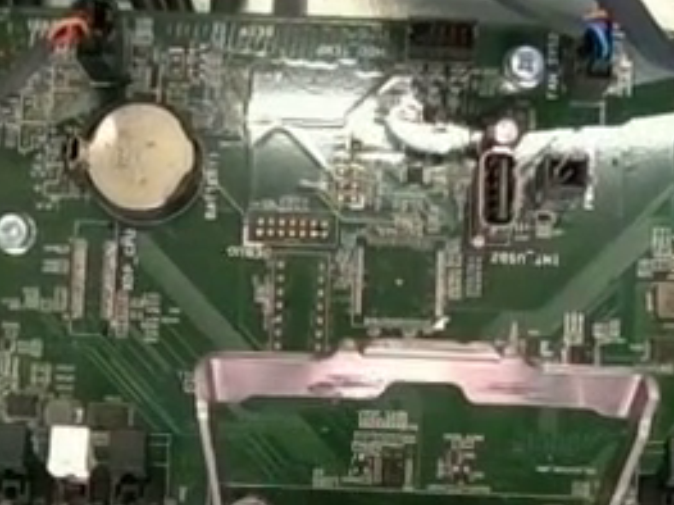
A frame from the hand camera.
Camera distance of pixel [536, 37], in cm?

20.1 centimetres

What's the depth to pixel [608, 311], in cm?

19.1 centimetres

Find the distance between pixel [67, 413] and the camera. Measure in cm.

18.8 centimetres

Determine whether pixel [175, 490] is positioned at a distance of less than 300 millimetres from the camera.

yes

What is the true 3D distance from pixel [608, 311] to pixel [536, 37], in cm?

5.4 centimetres

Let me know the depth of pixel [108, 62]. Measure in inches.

7.6 inches

